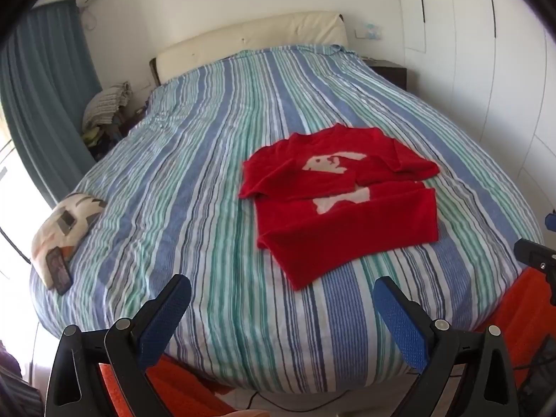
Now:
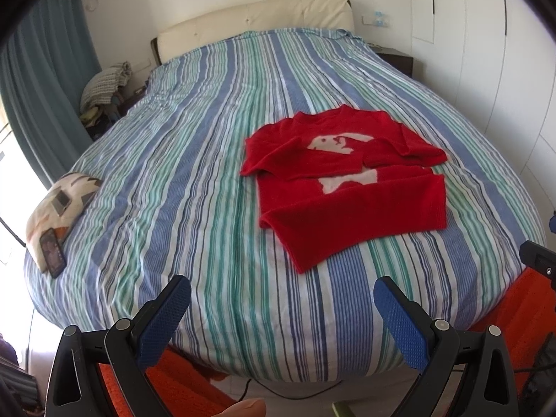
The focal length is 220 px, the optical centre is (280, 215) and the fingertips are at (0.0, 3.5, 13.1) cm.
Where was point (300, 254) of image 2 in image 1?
[296, 273]
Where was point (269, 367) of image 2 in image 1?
[270, 379]
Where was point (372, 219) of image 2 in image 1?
[365, 236]
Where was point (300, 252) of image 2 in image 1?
[296, 271]
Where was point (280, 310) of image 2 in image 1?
[277, 325]
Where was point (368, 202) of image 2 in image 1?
[362, 219]
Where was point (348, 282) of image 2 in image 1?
[342, 297]
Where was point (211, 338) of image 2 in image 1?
[214, 353]
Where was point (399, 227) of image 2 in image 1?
[391, 242]
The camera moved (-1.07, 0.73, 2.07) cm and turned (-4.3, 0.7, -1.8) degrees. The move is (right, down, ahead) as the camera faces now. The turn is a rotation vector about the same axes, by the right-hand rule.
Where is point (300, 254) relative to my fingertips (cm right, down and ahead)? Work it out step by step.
Match in image 1: (296, 273)
Lens distortion: small
Without the rotation = (296, 273) rotated by (4.3, -0.7, 1.8) degrees = (292, 256)
Shift in x = 292 - 300 = -8 px, too small to triangulate
Depth by eye ≈ 30.7 cm
Right of the camera ≈ 2.9 cm
Down from the camera ≈ 5.6 cm
From the fingertips = (right, down, depth) - fingertips = (2.9, 5.6, 30.7) - (0.0, 3.5, 13.1) = (2.9, 2.1, 17.6) cm
Would the fingertips close on that exact spot? no
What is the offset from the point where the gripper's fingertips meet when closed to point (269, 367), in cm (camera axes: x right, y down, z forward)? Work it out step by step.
Match in image 1: (270, 379)
Lens distortion: too large to triangulate
Depth by eye ≈ 26.9 cm
Right of the camera ≈ -1.5 cm
Down from the camera ≈ 22.5 cm
From the fingertips = (right, down, depth) - fingertips = (-1.5, 22.5, 26.9) - (0.0, 3.5, 13.1) = (-1.5, 19.0, 13.8) cm
Would the fingertips close on that exact spot? no
